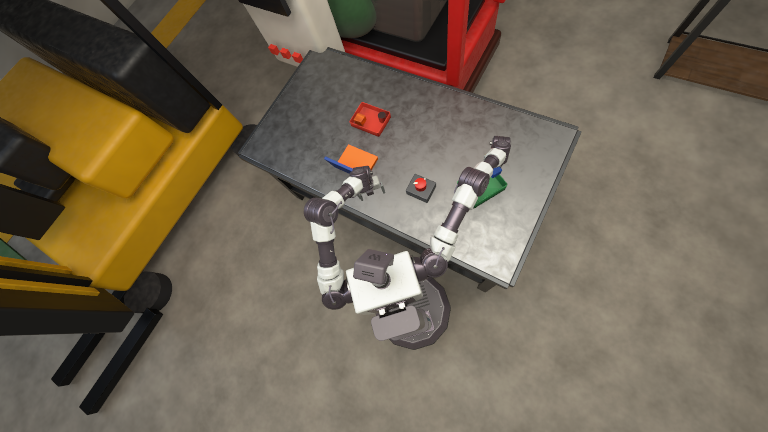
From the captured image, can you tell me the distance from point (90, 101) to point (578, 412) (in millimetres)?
4202

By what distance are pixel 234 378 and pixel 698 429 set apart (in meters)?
3.22

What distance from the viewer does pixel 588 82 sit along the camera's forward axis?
288.1 cm

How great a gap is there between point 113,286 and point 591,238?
12.539 feet

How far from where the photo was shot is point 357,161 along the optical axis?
78.87 inches

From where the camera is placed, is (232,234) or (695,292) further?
(232,234)

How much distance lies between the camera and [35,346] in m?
2.96

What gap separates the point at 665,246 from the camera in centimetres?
236.2

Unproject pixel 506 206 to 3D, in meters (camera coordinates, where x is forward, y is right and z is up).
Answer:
(1.790, 0.684, 0.053)

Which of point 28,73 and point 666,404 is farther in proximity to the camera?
point 28,73

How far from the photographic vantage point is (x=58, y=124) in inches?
96.73

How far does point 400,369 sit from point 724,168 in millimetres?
2919

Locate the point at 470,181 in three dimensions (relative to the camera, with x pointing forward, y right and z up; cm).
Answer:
(121.9, 32.9, 13.1)

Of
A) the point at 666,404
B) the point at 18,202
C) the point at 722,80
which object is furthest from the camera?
the point at 722,80

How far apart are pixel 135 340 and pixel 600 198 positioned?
13.017 ft

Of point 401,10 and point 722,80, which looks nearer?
point 401,10

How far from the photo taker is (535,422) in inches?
84.93

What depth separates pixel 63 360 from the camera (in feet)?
9.42

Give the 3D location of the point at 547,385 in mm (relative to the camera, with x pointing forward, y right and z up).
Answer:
(2212, 1128, -1170)

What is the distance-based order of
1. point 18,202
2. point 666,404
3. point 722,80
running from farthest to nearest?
point 722,80 > point 18,202 > point 666,404

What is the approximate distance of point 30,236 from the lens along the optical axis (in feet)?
7.75

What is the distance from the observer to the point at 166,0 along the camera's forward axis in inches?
168.06

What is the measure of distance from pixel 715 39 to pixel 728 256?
185.9 cm
